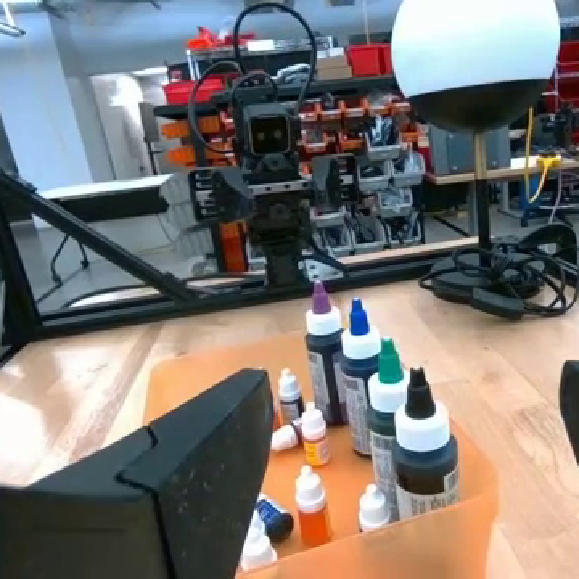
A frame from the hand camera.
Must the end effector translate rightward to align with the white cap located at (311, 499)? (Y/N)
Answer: N.
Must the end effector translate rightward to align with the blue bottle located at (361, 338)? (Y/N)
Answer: N.
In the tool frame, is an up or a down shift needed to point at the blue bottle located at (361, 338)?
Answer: down
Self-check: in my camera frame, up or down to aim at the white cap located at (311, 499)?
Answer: down
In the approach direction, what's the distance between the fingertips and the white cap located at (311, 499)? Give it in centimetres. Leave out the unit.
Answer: 13.9
